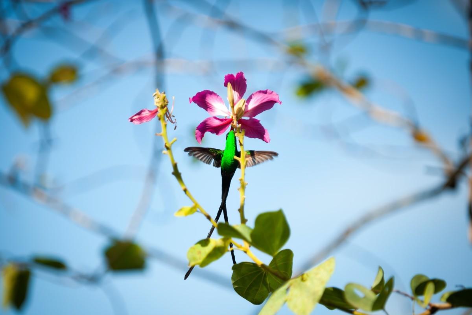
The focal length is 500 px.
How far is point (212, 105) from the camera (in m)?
0.580
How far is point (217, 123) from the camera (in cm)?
57.5
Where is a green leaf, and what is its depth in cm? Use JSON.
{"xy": [262, 277], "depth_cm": 57.3}
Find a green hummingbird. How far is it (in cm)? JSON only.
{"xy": [226, 169], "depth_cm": 55.2}
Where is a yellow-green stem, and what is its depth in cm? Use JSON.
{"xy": [240, 159], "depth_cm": 53.9}
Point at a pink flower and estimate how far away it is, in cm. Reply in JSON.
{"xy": [222, 109], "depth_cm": 58.1}
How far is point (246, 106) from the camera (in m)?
0.579
